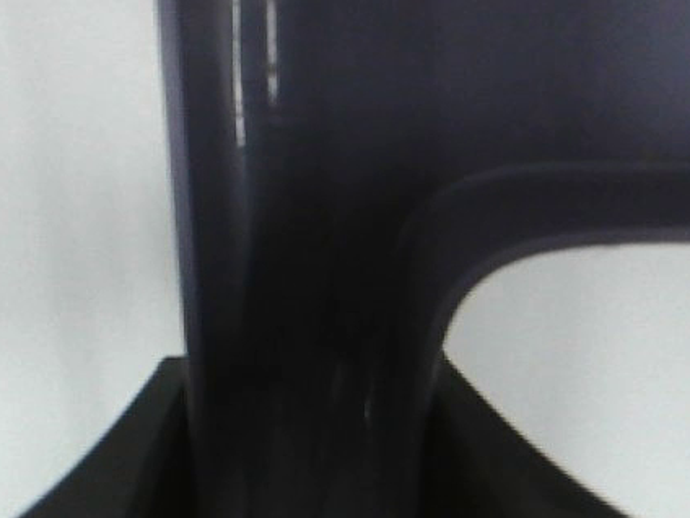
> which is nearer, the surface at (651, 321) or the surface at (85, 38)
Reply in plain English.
The surface at (85, 38), it seems.
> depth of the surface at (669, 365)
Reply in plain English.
18 centimetres from the camera.
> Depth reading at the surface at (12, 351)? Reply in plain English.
Roughly 17 centimetres from the viewpoint.
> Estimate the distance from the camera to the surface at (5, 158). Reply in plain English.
Estimated at 16 centimetres.
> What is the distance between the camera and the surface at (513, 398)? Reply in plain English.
It's roughly 18 centimetres from the lens.
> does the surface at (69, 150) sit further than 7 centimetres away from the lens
yes
